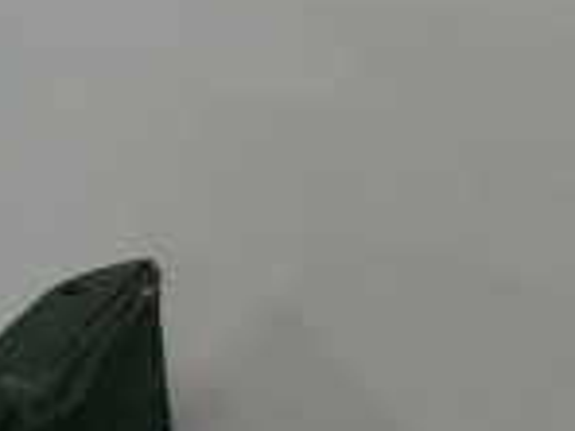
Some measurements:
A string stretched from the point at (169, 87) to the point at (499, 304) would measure 6 centimeters.
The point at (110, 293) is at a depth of 9 centimeters.
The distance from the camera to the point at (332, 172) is 13 centimeters.
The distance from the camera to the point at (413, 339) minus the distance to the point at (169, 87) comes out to -3 centimeters.
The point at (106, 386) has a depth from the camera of 8 centimeters.
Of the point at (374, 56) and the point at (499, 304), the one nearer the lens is the point at (499, 304).
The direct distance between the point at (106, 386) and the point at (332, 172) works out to 6 centimeters.
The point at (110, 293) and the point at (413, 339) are 5 centimeters apart.
